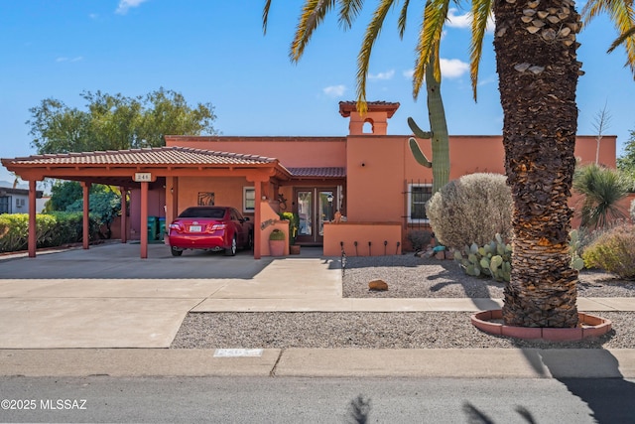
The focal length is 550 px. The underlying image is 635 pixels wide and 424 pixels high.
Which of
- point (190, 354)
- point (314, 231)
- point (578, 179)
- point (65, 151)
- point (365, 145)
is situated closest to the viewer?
point (190, 354)

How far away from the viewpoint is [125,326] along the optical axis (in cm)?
749

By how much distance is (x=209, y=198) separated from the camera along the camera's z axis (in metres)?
21.2

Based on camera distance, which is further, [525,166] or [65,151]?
[65,151]

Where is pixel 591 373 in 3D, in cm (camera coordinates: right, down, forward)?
(277, 163, 554)

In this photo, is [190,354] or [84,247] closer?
[190,354]

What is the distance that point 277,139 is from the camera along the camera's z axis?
2233 centimetres

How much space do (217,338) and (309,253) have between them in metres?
11.2

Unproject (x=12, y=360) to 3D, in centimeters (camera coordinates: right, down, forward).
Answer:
(-336, 164, 603)

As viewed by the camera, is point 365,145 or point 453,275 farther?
point 365,145

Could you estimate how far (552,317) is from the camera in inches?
264

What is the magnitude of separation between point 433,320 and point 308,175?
13.3 meters

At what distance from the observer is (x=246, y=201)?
2122 cm

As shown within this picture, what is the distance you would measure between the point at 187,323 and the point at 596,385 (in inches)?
201

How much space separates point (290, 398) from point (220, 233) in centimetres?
1118

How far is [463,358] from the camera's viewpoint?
602 centimetres

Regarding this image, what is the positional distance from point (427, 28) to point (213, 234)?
27.3 feet

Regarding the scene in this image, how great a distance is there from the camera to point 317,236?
22328 millimetres

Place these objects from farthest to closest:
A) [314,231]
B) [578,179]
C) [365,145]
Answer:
[314,231] → [365,145] → [578,179]

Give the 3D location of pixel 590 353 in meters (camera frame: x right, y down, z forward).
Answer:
(3.06, 1.59, 6.13)

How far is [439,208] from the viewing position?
1250cm

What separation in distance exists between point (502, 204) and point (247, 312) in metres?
6.54

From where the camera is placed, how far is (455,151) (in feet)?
62.0
